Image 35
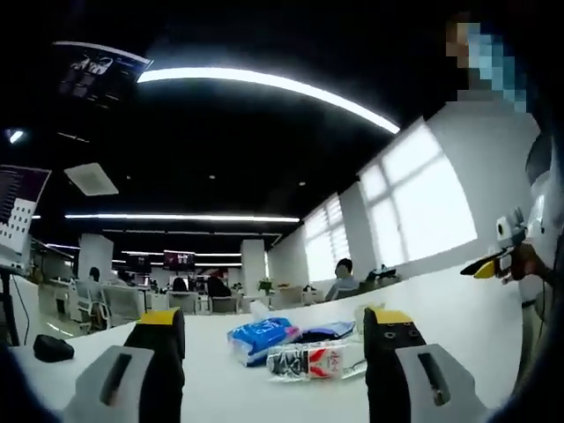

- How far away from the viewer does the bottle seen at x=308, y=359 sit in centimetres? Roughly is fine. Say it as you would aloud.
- twenty-one centimetres
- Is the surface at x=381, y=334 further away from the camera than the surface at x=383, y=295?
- no
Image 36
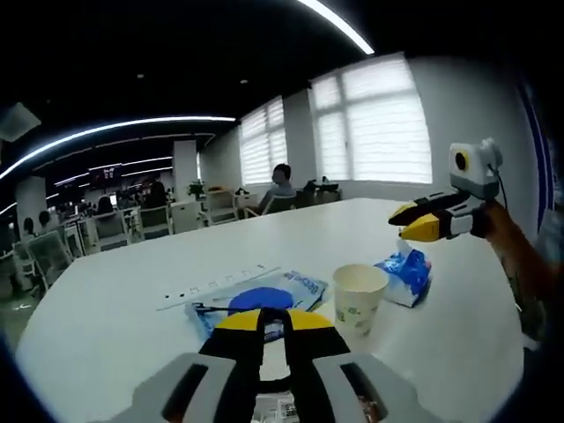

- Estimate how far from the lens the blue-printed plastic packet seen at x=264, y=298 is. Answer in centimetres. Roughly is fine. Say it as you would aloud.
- thirty centimetres
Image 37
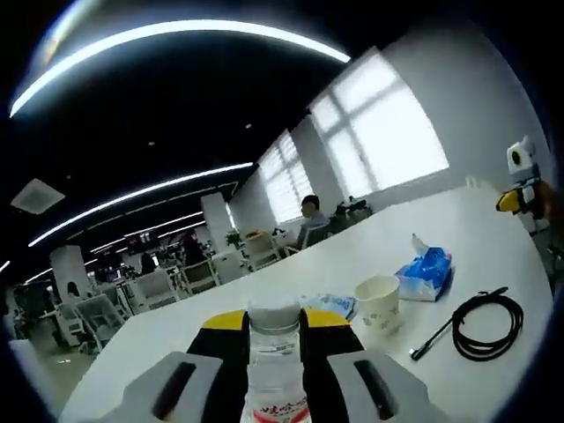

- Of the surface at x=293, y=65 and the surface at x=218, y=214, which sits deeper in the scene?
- the surface at x=218, y=214
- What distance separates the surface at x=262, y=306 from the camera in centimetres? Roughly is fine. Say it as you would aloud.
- ten centimetres
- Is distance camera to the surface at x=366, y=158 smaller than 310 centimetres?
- yes
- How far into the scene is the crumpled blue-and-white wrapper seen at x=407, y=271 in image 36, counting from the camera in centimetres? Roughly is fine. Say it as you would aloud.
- twenty-five centimetres
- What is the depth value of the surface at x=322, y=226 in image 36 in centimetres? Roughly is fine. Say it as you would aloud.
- seventy-eight centimetres
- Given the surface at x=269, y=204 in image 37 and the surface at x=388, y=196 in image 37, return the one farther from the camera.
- the surface at x=269, y=204 in image 37
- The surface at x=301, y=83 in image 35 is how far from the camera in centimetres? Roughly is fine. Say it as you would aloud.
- one hundred forty-five centimetres
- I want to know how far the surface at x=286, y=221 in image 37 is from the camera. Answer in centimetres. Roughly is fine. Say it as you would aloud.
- four hundred sixty-one centimetres
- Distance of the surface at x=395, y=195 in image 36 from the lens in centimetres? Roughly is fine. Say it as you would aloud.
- one hundred ninety-five centimetres
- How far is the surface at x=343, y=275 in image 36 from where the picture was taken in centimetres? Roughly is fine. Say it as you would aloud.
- twenty-four centimetres
